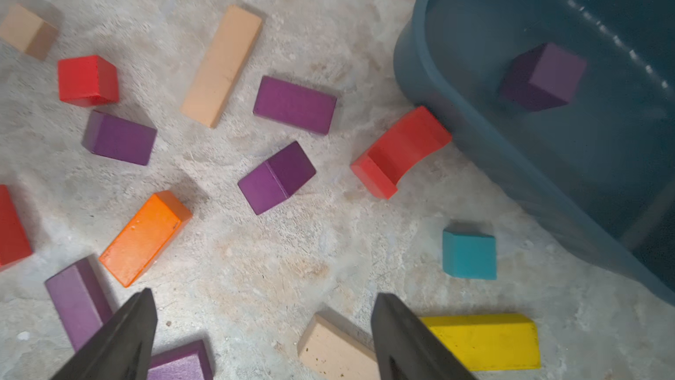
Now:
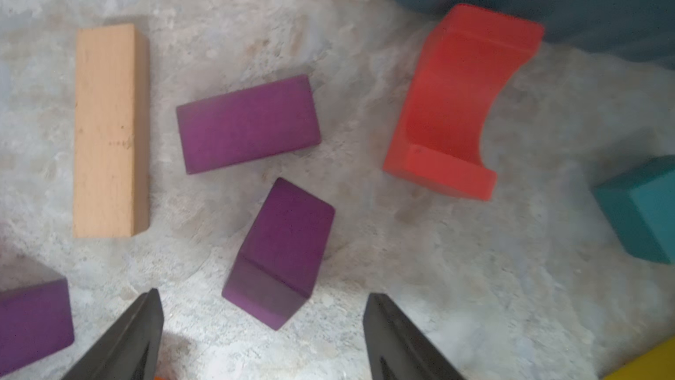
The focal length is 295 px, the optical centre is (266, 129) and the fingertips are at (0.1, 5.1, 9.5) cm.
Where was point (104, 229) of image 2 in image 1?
[196, 115]
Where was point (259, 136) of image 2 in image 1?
[297, 114]
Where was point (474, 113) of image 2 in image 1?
[406, 163]
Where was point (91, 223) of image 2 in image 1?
[191, 109]
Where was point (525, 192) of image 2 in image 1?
[412, 216]
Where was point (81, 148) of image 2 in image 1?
[202, 68]
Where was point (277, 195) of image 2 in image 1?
[290, 149]
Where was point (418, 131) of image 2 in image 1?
[377, 157]
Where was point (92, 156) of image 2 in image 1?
[208, 75]
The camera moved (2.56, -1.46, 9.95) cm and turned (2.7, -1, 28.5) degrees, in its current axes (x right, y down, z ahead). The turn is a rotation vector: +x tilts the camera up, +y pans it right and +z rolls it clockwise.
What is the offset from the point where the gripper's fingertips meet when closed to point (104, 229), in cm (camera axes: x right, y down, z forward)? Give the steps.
Same point in image 1: (196, 115)
Lens distortion: small
Corrected for the turn = (196, 115) rotated by (-2.7, 1, -28.5) degrees = (206, 162)
Shift in x = 206 − 104 = 102 px
Pixels from centre = 206 − 266 = -60 px
Depth = (focal length × move right − pixels from centre × move ahead) / shift = (295 × 2.56 − (-60) × 9.95) / 102 = (755.2 − (-597)) / 102 = 1352.2 / 102 = 13.3 cm
Right of the camera ≈ -7.4 cm
Down from the camera ≈ 4.1 cm
Offset = (right, down, depth) − fingertips = (-7.4, 4.1, 13.3) − (0.1, 5.1, 9.5) = (-7.5, -1.0, 3.8) cm
Between the fingers? no
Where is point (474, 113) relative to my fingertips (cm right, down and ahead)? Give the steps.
Same point in image 1: (406, 163)
Lens distortion: small
Corrected for the turn = (406, 163) rotated by (-2.7, 1, -28.5) degrees = (415, 104)
Shift in x = 415 − 474 = -59 px
Pixels from centre = 415 − 266 = 149 px
Depth = (focal length × move right − pixels from centre × move ahead) / shift = (295 × 2.56 − 149 × 9.95) / (-59) = (755.2 − 1482.55) / (-59) = -727.35 / (-59) = 12.3 cm
Right of the camera = (x − centre x) × depth / focal length = (474 − 266) × 12.3 / 295 = 8.7 cm
Down from the camera = (y − centre y) × depth / focal length = (113 − 129) × 12.3 / 295 = -0.7 cm
Offset = (right, down, depth) − fingertips = (8.7, -0.7, 12.3) − (0.1, 5.1, 9.5) = (8.6, -5.8, 2.8) cm
Between the fingers? no
